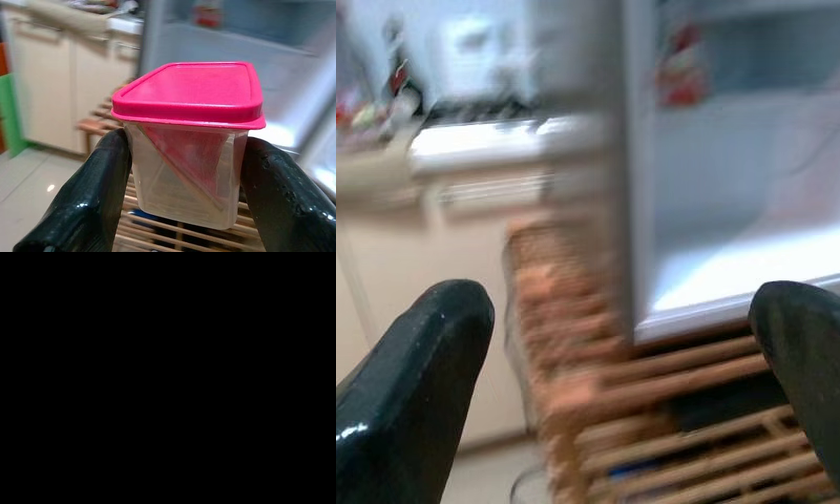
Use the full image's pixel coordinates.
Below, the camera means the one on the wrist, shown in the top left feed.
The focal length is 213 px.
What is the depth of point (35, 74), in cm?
94.4
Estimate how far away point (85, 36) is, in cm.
84.0
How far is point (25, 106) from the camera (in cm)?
102.8
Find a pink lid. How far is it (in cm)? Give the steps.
Position in the image: (189, 94)
Endpoints: (113, 95), (262, 95)
Size in pixels = 262 - 113 = 149 px
Physical size ≈ 5.9 cm
Distance = focal length × physical size / size in pixels = 213 × 5.9 / 149 = 8.4 cm
